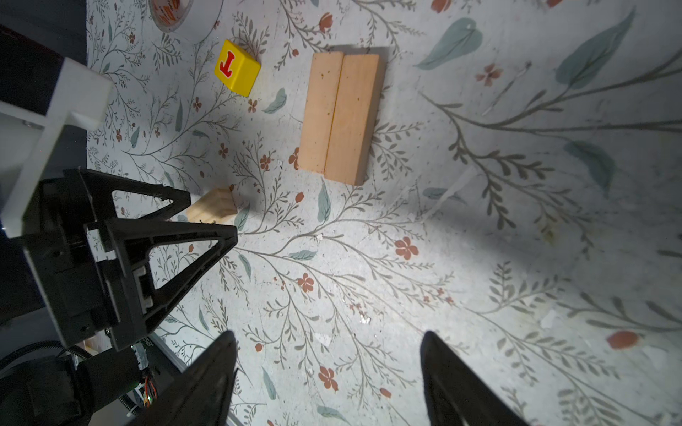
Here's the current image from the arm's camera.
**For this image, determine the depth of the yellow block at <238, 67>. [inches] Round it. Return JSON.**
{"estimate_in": 8}

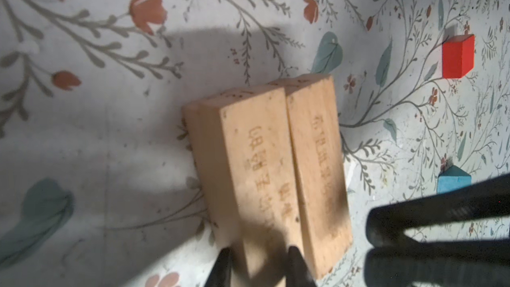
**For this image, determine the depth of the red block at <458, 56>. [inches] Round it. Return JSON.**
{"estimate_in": 9}

